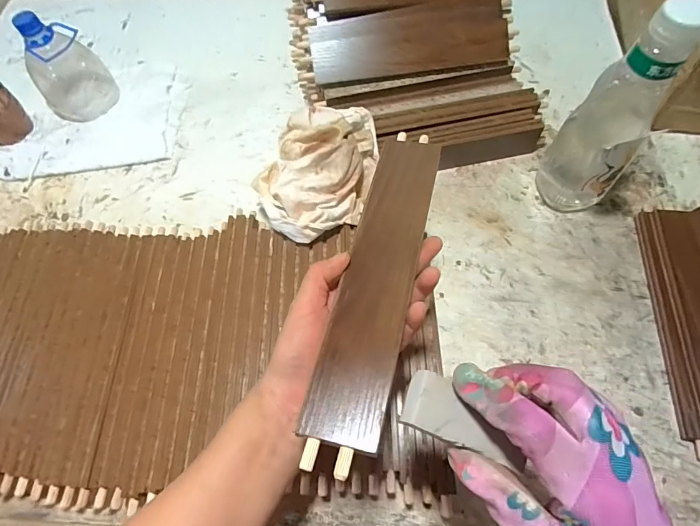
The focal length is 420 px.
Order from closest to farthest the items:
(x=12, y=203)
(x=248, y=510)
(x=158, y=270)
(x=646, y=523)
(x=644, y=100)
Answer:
(x=646, y=523)
(x=248, y=510)
(x=644, y=100)
(x=158, y=270)
(x=12, y=203)

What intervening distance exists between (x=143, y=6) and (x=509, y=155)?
698 millimetres

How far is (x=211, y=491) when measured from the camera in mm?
255

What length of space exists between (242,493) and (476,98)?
1.740 ft

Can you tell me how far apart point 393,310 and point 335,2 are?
485 mm

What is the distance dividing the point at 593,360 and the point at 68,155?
73.9 centimetres

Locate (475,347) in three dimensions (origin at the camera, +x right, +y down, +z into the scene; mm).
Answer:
(139, 93, 461)

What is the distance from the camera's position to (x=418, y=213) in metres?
0.327

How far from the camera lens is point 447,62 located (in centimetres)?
55.1

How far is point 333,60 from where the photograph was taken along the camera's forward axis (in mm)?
545

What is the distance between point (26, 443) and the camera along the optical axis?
1.271ft

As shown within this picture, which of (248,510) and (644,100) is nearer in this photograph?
(248,510)

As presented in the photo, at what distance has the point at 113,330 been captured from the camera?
43.5cm

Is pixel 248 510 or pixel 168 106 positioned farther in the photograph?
pixel 168 106

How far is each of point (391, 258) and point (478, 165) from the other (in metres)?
0.339

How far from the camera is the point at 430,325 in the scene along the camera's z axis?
1.400 feet

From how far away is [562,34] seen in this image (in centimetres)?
69.4

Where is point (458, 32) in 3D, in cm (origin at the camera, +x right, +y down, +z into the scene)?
(14.2, -30.0, 54.2)

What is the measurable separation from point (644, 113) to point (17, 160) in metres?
0.780

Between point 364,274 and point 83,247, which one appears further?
point 83,247

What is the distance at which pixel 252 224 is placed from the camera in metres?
0.487

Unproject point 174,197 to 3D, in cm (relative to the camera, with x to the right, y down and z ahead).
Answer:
(-24.0, -9.0, 56.8)

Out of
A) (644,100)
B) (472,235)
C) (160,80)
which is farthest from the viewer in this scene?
(160,80)
